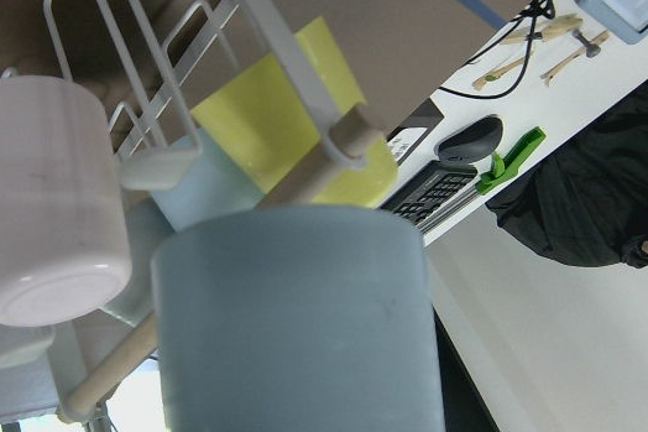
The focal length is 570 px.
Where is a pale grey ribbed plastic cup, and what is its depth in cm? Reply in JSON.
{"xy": [299, 369], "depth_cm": 10.4}
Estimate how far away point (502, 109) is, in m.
0.864
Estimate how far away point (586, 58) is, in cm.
84.0
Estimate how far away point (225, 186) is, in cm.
29.2
